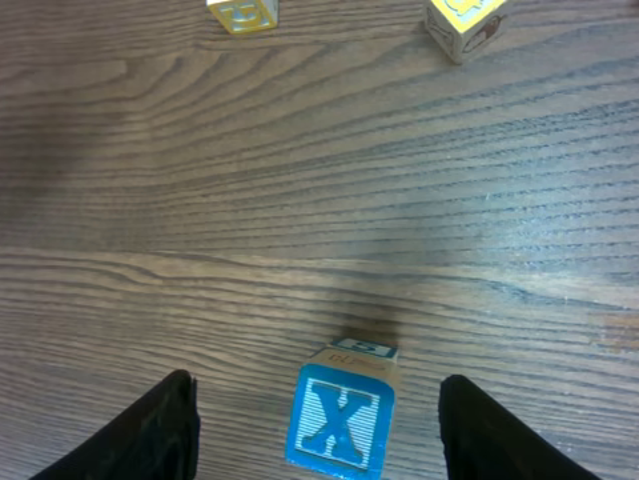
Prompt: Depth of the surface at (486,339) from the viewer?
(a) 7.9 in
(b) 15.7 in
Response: a

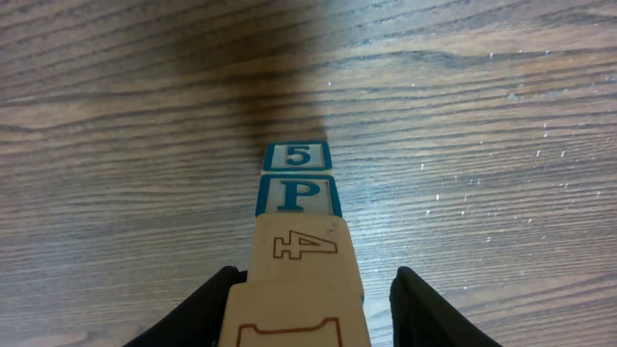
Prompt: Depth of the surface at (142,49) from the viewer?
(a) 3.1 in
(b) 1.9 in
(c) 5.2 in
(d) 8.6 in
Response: c

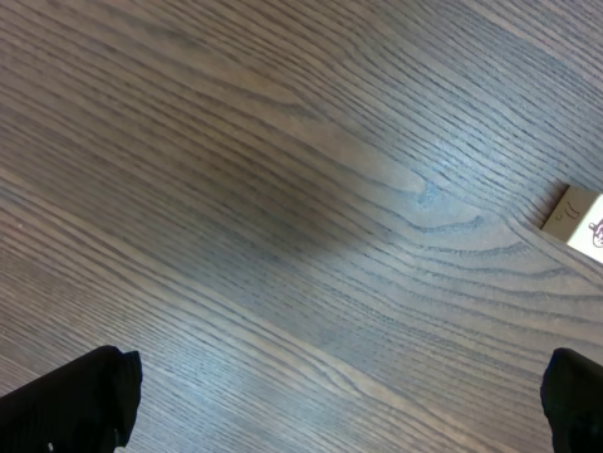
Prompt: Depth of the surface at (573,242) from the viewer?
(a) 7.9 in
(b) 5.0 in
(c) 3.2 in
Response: a

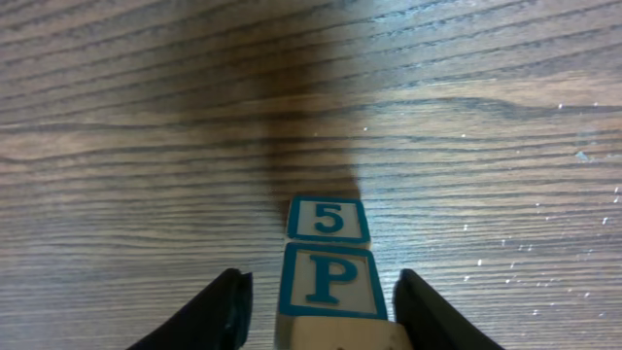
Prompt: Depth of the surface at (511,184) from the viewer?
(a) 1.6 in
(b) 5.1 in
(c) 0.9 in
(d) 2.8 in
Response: b

